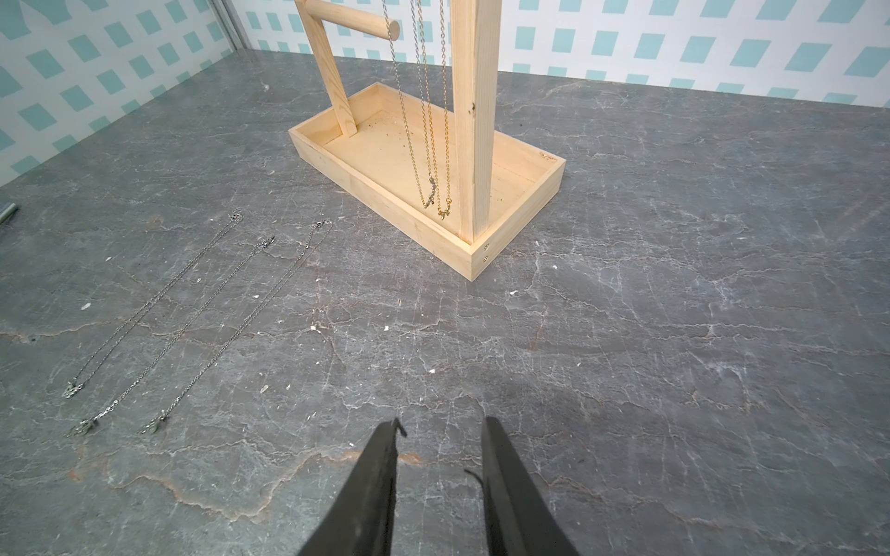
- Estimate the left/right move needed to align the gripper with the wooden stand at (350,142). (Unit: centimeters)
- Looks like 12.7 centimeters to the left.
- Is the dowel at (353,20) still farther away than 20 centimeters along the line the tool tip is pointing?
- yes
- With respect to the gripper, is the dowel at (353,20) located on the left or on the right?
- That's left.
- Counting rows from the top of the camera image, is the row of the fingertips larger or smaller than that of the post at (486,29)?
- The row number is larger for the fingertips.
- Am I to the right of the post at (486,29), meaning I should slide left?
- no
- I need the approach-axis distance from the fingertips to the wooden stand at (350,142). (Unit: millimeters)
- 402 millimeters forward.
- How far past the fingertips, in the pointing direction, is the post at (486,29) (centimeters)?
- 13.8 centimeters from the fingertips.
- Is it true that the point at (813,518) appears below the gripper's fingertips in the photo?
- Yes.
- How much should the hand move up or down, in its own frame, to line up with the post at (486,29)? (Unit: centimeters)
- Move the gripper 12.0 centimeters up.
